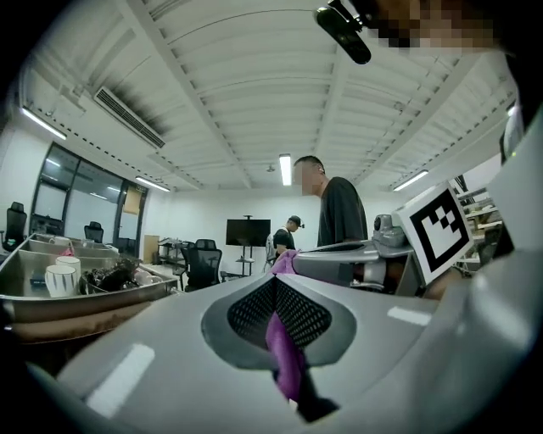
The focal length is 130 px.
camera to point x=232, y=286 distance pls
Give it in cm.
Estimated at 8.0 centimeters.
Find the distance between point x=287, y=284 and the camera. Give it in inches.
About 3.4 inches from the camera.
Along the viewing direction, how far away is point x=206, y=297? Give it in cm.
Roughly 6.3 centimeters.
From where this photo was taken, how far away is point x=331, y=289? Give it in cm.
Roughly 7.1 centimeters from the viewpoint.
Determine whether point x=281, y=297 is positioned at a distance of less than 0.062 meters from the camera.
Nope.
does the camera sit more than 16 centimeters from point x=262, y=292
Nope.
